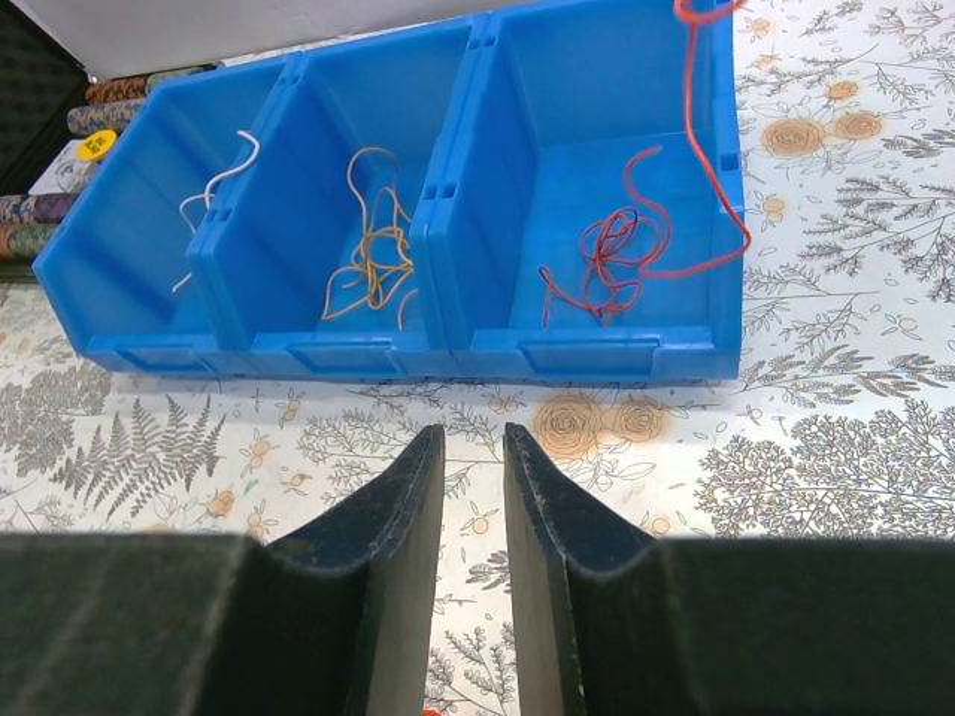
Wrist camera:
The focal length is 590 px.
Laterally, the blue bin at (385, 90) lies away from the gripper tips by 0.072 metres to the left.
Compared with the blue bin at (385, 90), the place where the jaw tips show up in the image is lower.
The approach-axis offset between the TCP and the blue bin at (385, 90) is 0.371 metres.
